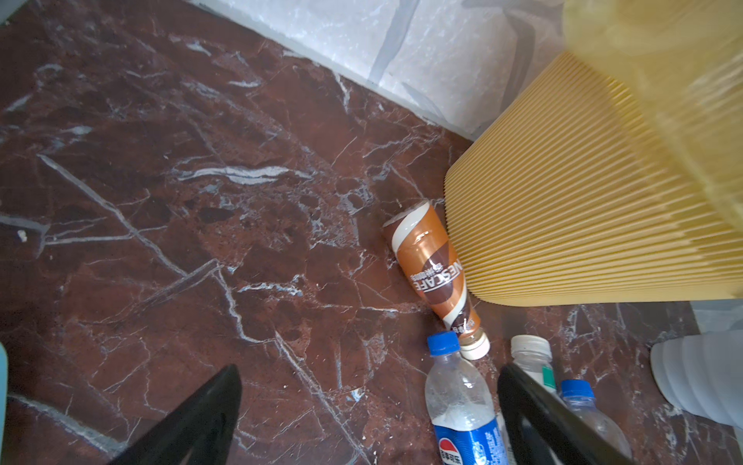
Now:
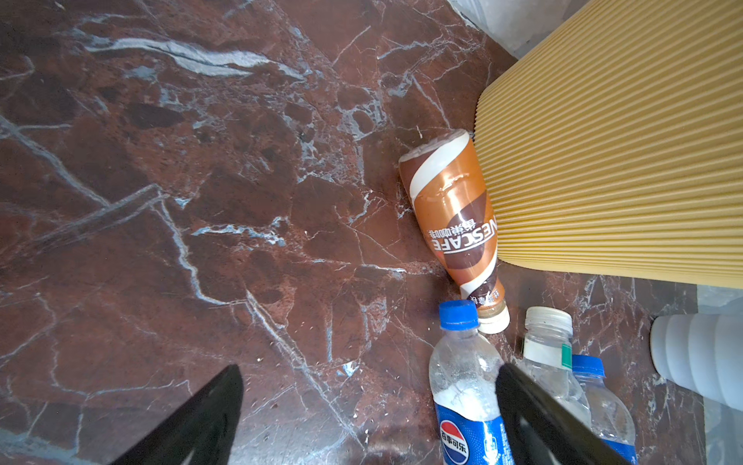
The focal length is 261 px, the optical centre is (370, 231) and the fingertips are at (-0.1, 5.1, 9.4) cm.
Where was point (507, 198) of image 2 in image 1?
[473, 246]
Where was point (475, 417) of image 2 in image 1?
[463, 428]
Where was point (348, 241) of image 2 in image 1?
[349, 290]
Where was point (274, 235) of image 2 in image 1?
[294, 288]
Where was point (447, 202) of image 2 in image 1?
[420, 252]
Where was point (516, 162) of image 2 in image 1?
[479, 218]
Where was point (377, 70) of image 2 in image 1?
[363, 165]
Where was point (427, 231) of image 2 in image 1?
[409, 276]
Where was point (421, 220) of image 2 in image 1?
[403, 268]
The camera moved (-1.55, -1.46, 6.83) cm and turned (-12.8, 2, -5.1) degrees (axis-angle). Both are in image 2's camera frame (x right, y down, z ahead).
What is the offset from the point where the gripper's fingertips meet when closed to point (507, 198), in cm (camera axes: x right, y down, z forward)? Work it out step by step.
Same point in image 1: (473, 246)
Lens distortion: small
With the camera's turn undone = (473, 246) rotated by (12.8, -2, 5.1) degrees = (464, 196)
Shift in x = 464 - 507 = -43 px
Pixels from centre = 464 - 370 = 94 px
Depth = (focal length * move right - pixels from centre * move ahead) / shift = (261 * (-1.55) - 94 * 6.83) / (-43) = (-404.55 - 642.02) / (-43) = -1046.57 / (-43) = 24.3 cm
Right of the camera ~ 12.8 cm
Down from the camera ~ -2.8 cm
From the fingertips = (right, down, depth) - fingertips = (12.8, -2.8, 24.3) - (-0.1, 5.1, 9.4) = (12.9, -7.9, 14.9) cm
Would the fingertips close on that exact spot? no
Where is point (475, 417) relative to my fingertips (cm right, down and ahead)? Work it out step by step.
Same point in image 1: (463, 428)
Lens distortion: small
With the camera's turn undone = (463, 428) rotated by (12.8, -2, 5.1) degrees = (429, 353)
Shift in y = 353 - 417 = -64 px
Pixels from centre = 353 - 231 = 122 px
Depth = (focal length * move down - pixels from centre * move ahead) / shift = (261 * (-1.46) - 122 * 6.83) / (-64) = (-381.06 - 833.26) / (-64) = -1214.32 / (-64) = 19.0 cm
Right of the camera ~ 7.6 cm
Down from the camera ~ 12.7 cm
From the fingertips = (right, down, depth) - fingertips = (7.6, 12.7, 19.0) - (-0.1, 5.1, 9.4) = (7.7, 7.6, 9.6) cm
Would the fingertips close on that exact spot? no
